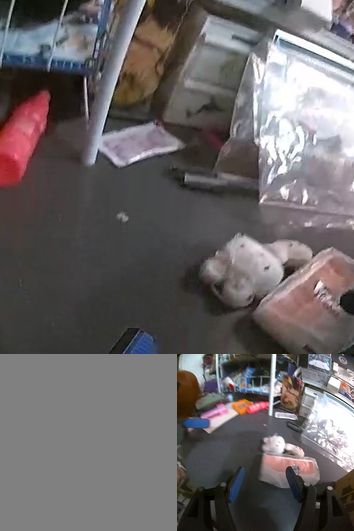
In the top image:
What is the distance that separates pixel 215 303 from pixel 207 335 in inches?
1.04

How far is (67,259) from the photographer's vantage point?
0.733 feet

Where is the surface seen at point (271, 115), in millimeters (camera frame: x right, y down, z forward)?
(82, -56, 326)

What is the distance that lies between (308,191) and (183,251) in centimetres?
14.8

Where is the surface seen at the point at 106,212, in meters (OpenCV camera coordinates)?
(-0.051, 0.025, 0.268)

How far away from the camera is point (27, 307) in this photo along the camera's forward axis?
0.187m

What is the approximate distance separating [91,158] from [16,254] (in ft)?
0.367

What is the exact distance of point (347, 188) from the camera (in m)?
0.364

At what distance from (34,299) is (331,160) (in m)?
0.304

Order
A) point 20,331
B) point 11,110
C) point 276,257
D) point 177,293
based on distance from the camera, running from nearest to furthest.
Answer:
1. point 20,331
2. point 177,293
3. point 276,257
4. point 11,110

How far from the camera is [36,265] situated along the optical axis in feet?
0.697

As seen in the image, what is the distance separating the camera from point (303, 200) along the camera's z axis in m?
0.332

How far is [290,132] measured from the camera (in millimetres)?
335

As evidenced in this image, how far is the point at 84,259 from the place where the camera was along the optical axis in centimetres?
22.8

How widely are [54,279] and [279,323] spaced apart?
141 millimetres

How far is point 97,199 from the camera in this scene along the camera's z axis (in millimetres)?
277

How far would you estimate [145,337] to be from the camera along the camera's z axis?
0.364ft

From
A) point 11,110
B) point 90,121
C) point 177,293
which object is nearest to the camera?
point 177,293

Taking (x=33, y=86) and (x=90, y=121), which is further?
(x=33, y=86)

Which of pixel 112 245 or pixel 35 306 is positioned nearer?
pixel 35 306

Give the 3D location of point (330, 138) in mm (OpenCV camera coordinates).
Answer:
(156, -43, 361)

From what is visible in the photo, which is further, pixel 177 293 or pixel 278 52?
pixel 278 52

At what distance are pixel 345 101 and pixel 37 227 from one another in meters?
0.333
